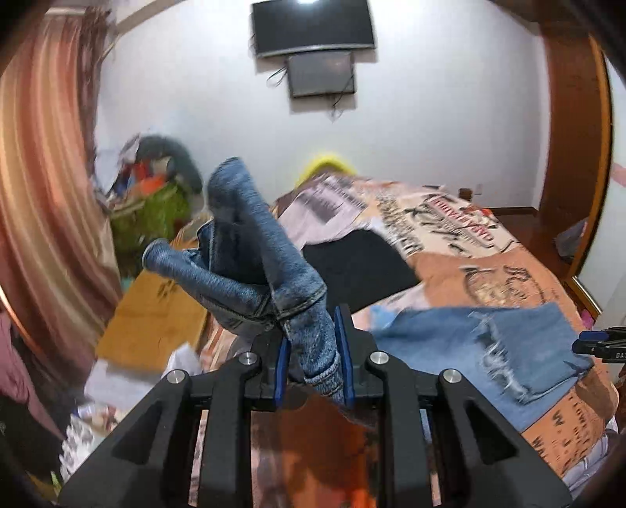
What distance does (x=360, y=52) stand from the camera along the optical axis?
1.05m

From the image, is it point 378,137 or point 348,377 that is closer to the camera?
point 348,377

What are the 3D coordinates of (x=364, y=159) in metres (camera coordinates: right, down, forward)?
(0.324, -0.590, 1.449)

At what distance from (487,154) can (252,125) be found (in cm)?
170.8

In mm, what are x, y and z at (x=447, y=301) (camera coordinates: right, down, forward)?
(247, 93, 389)

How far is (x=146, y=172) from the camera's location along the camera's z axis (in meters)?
1.18

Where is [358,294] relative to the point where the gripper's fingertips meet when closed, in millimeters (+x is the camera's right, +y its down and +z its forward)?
(91, 52, 346)

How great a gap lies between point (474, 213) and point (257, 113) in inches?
50.53

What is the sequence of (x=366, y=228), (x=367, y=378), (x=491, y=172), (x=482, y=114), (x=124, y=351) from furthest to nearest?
(x=491, y=172) > (x=482, y=114) > (x=366, y=228) > (x=124, y=351) > (x=367, y=378)

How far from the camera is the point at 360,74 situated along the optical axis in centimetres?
113.4

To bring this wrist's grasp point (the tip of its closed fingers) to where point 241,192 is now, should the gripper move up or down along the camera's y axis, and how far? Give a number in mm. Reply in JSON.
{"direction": "up", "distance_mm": 58}

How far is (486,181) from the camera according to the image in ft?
4.91

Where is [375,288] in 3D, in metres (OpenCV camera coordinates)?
(0.125, 0.075, 0.470)

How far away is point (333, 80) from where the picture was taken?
1107 mm

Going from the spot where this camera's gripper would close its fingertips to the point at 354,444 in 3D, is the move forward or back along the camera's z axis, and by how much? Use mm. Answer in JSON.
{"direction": "forward", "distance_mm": 107}

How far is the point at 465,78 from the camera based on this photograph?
1058 millimetres

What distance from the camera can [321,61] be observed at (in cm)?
104.3

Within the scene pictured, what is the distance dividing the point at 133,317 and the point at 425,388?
2.497 ft

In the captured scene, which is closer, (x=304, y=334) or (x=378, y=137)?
(x=304, y=334)

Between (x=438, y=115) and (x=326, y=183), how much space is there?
1.07m

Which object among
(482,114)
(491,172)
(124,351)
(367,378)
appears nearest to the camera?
(367,378)

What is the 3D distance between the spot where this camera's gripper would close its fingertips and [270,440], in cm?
27.1

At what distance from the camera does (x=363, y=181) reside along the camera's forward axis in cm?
90.0

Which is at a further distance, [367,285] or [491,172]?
[491,172]

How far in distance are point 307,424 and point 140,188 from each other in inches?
56.48

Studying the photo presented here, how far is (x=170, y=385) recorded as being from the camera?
0.06 m

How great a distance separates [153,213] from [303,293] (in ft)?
4.78
